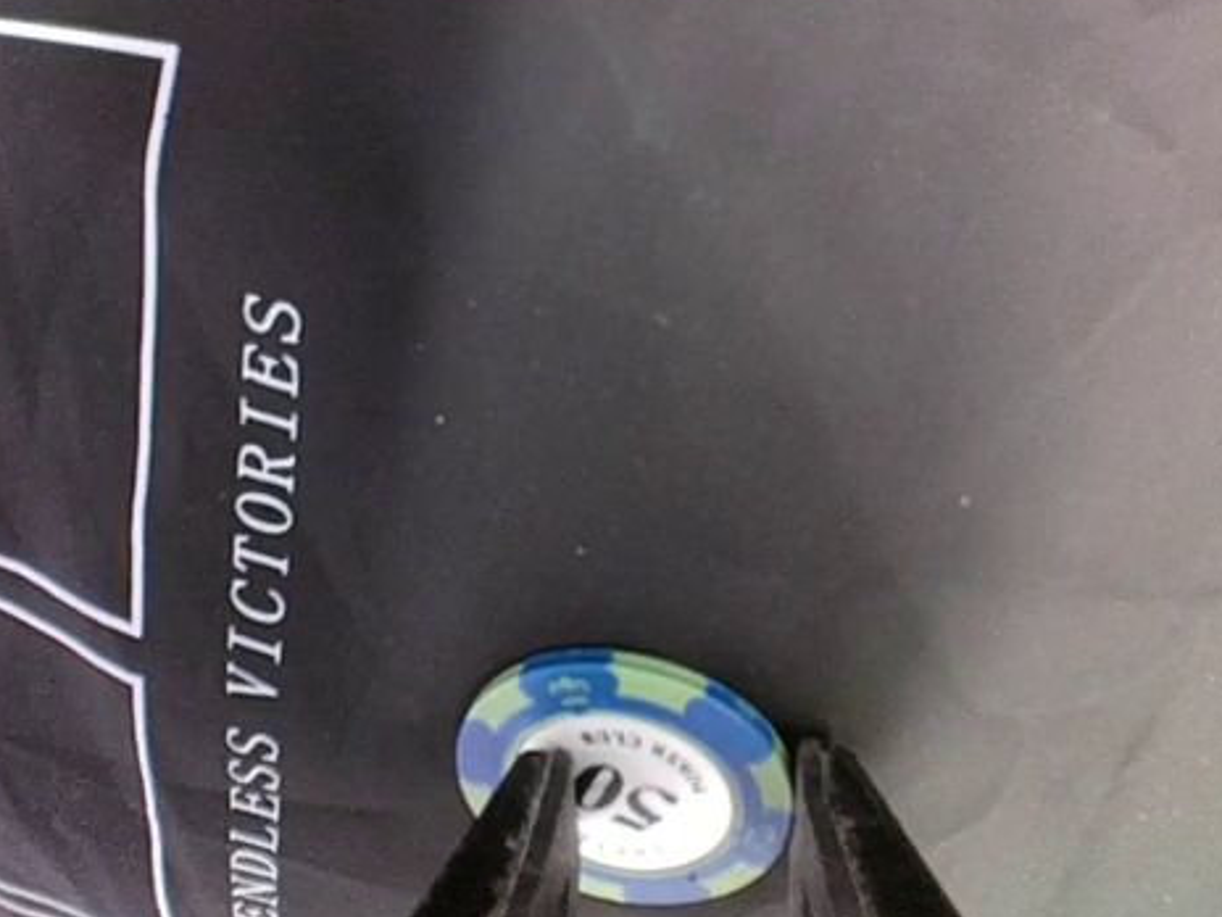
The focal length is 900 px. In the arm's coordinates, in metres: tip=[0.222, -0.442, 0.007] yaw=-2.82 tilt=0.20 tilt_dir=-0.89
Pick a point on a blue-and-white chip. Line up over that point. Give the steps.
Blue-and-white chip: at (683, 789)
Going straight down, the gripper lands at: (682, 783)
Offset right in the picture ≈ 0.001 m
Offset up in the picture ≈ 0.003 m
Picture right, in the arm's axes = (cos(yaw), sin(yaw)) = (cos(-2.82), sin(-2.82)) = (-0.949, -0.316)
Picture up, in the arm's axes = (-sin(yaw), cos(yaw)) = (0.316, -0.949)
Move = offset right × picture right + offset up × picture up = 0.001 × (-0.949, -0.316) + 0.003 × (0.316, -0.949) = (0.000, -0.003) m
Target = tip + move = (0.222, -0.442) + (0.000, -0.003) = (0.222, -0.445) m
Distance to move = √(0.000² + (-0.003)²) = 0.003 m
Already lined up (within 0.02 m)? 0.003 < 0.02, so yes
